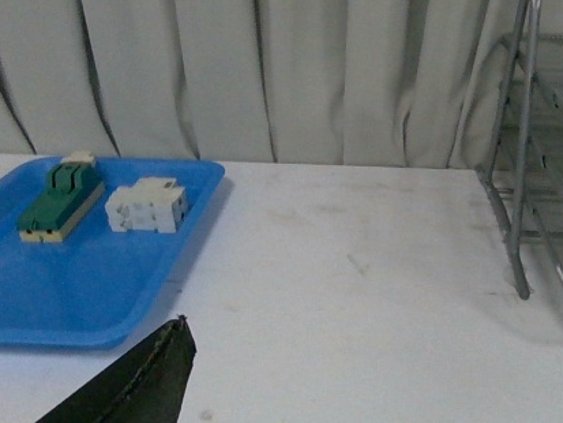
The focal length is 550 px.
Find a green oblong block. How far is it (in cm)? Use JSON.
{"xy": [60, 201], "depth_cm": 59.4}
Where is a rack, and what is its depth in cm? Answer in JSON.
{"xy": [520, 148], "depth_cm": 53.7}
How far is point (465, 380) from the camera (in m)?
0.431
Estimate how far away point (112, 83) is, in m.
0.686
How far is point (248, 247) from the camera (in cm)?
58.6
